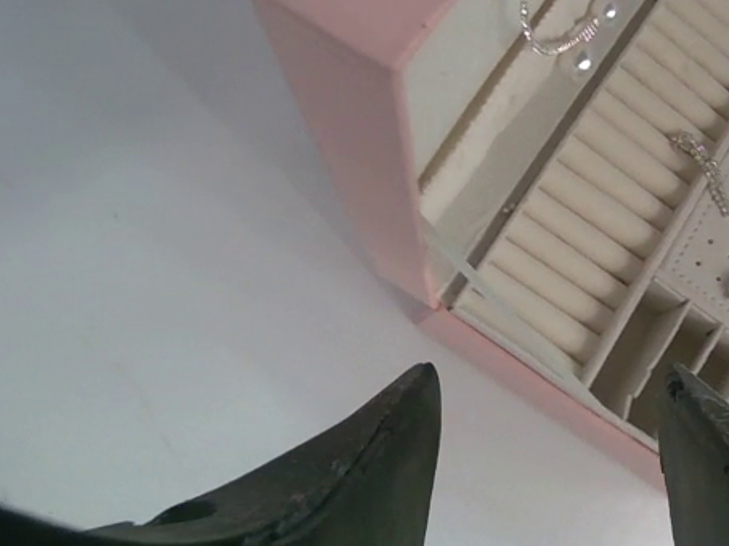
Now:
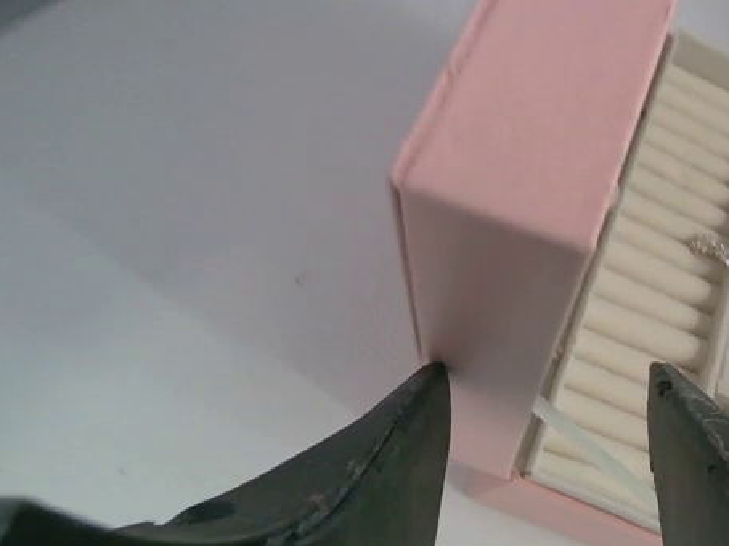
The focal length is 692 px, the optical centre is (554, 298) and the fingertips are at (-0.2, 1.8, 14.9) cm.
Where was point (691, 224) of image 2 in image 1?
[678, 117]
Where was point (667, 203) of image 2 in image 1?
[659, 91]
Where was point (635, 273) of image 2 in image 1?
[606, 152]
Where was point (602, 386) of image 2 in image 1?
[548, 250]
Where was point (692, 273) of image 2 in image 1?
[665, 166]
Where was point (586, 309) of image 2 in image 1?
[545, 171]
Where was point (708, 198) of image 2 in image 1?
[703, 96]
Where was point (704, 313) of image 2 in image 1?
[666, 207]
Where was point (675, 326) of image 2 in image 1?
[634, 212]
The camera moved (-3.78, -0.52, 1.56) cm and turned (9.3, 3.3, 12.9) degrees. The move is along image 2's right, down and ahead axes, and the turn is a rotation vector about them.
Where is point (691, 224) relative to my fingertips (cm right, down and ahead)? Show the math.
In image 1: (678, 117)
Lens distortion: small
Without the rotation = (678, 117) rotated by (-9.3, -3.3, -12.9) degrees = (605, 215)
Parallax in x = 605 − 691 = -86 px
Pixels from centre = 605 − 554 = 51 px
Depth = (focal length × move right − pixels from centre × move ahead) ÷ parallax = (692 × (-3.78) − 51 × 1.56) ÷ (-86) = (-2615.76 − 79.56) ÷ (-86) = -2695.32 ÷ (-86) = 31.3 cm
Right of the camera = (x − centre x) × depth ÷ focal length = (691 − 554) × 31.3 ÷ 692 = 6.2 cm
Down from the camera = (y − centre y) × depth ÷ focal length = (224 − 298) × 31.3 ÷ 692 = -3.3 cm
From the fingertips = (right, down, depth) − fingertips = (6.2, -3.3, 31.3) − (-0.2, 1.8, 14.9) = (6.4, -5.1, 16.4) cm
Between the fingers? no
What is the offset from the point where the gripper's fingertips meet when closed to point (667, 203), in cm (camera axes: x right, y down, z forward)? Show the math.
In image 1: (659, 91)
Lens distortion: small
Without the rotation = (659, 91) rotated by (-9.3, -3.3, -12.9) degrees = (581, 196)
Parallax in x = 581 − 667 = -86 px
Pixels from centre = 581 − 554 = 27 px
Depth = (focal length × move right − pixels from centre × move ahead) ÷ parallax = (692 × (-3.78) − 27 × 1.56) ÷ (-86) = (-2615.76 − 42.12) ÷ (-86) = -2657.88 ÷ (-86) = 30.9 cm
Right of the camera = (x − centre x) × depth ÷ focal length = (667 − 554) × 30.9 ÷ 692 = 5.0 cm
Down from the camera = (y − centre y) × depth ÷ focal length = (203 − 298) × 30.9 ÷ 692 = -4.2 cm
From the fingertips = (right, down, depth) − fingertips = (5.0, -4.2, 30.9) − (-0.2, 1.8, 14.9) = (5.2, -6.0, 16.0) cm
Between the fingers? no
